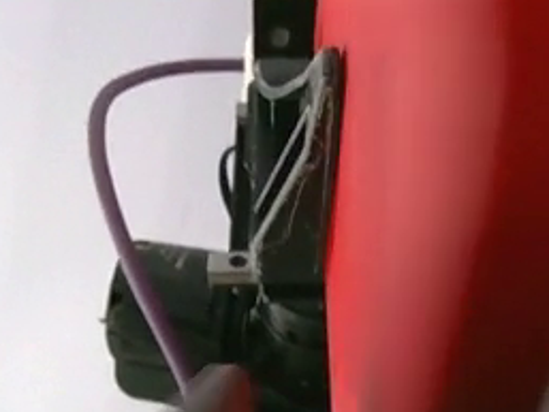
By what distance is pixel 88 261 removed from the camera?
78.6 centimetres

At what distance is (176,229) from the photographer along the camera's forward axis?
78.0 centimetres

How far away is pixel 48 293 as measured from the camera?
0.79 meters

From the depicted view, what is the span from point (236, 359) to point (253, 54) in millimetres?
131

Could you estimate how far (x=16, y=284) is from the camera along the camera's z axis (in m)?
0.80

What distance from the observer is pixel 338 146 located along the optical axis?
23.4cm

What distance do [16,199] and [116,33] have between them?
0.581 feet

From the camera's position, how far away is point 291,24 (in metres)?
0.36

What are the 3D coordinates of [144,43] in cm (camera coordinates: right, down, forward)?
(-11.2, -14.1, 76.1)

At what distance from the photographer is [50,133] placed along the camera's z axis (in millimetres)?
779

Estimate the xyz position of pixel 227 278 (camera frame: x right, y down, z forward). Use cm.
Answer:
(-1.5, 2.5, 29.0)

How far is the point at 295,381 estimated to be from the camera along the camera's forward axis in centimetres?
36.4

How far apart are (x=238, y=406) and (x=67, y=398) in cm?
71.6

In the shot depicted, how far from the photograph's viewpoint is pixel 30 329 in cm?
80.0

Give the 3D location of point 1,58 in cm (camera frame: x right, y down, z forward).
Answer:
(-24.0, -12.9, 77.7)
